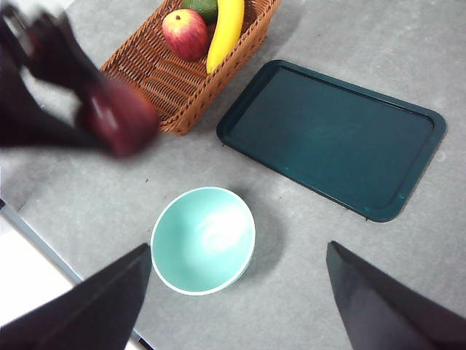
I can touch the plum at (119, 117) with my fingertips by moving 0.08 metres to the left, 0.03 metres up and 0.12 metres forward.
Along the tool axis, the dark flat tray at (336, 138) sits beyond the tool tip by 0.31 metres.
Distance from the claw tips to the teal bowl at (203, 240) is estimated at 0.30 metres.
In the photo, the dark flat tray at (336, 138) is found to the right of the gripper.
